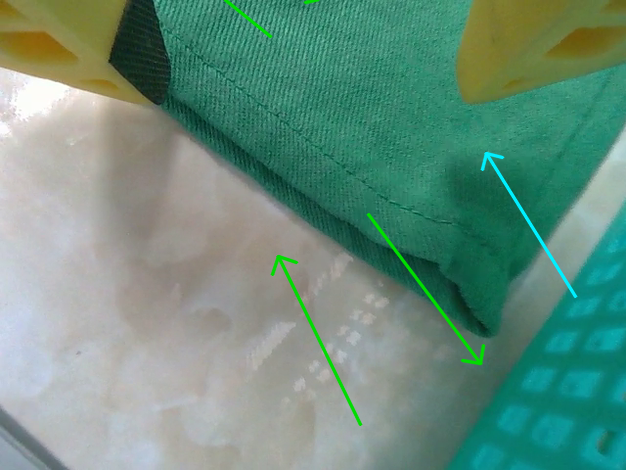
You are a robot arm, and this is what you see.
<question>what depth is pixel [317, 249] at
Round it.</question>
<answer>Looks like 10 centimetres.</answer>
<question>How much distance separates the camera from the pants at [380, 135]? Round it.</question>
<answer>Looks like 11 centimetres.</answer>
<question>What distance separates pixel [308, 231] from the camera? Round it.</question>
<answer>Somewhere near 10 centimetres.</answer>
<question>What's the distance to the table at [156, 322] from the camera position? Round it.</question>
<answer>It's roughly 9 centimetres from the lens.</answer>
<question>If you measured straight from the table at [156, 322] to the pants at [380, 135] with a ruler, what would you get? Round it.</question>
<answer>About 8 centimetres apart.</answer>
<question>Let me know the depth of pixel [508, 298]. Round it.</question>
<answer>The depth is 11 centimetres.</answer>
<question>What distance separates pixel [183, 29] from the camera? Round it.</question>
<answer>11 centimetres, roughly.</answer>
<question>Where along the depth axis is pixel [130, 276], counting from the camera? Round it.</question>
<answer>The camera is 9 centimetres from pixel [130, 276].</answer>
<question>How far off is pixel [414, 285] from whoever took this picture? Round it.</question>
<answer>It's about 10 centimetres away.</answer>
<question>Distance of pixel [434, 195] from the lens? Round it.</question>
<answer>Pixel [434, 195] sits about 11 centimetres away.</answer>
